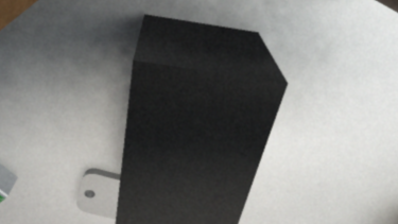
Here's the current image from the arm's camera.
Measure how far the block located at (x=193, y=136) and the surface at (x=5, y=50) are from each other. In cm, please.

6.6 centimetres

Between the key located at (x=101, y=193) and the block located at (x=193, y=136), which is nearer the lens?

The block

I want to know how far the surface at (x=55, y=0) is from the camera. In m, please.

0.107 metres

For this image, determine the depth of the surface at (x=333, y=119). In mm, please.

131 millimetres

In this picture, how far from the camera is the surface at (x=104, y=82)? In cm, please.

12.0 centimetres

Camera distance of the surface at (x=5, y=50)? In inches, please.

4.4 inches

